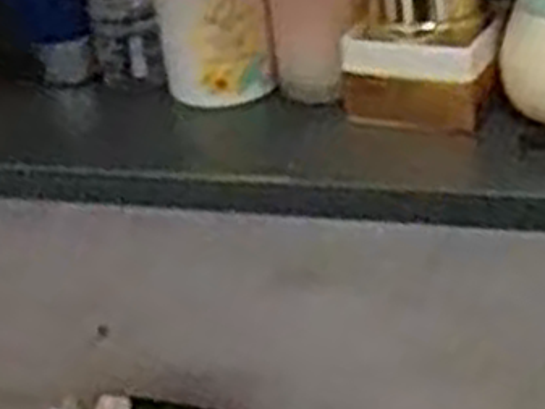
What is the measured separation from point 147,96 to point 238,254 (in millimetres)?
147

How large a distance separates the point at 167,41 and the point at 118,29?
2.9 cm

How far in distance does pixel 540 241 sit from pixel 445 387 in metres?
0.097

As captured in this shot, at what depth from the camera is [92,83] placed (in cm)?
55.4

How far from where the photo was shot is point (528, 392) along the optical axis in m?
0.620

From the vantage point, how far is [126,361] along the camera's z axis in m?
0.698

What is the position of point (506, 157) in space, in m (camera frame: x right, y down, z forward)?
(0.086, -0.017, 0.463)

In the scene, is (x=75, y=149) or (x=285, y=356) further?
(x=285, y=356)

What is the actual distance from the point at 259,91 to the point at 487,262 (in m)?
0.155

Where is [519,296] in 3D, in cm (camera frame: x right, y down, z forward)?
(11.9, 4.4, 60.5)

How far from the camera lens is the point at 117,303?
27.31 inches

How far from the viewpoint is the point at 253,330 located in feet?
2.225

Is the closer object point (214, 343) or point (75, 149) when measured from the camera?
point (75, 149)

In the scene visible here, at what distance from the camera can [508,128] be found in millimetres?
467

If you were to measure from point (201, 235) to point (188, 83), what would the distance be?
0.533 feet

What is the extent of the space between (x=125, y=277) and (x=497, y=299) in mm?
205

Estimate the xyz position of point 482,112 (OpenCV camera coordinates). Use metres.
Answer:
(0.078, -0.034, 0.471)

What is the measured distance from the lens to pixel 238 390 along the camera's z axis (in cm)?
68.7

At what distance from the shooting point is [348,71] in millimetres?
487

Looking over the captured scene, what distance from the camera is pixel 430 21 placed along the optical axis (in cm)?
47.4
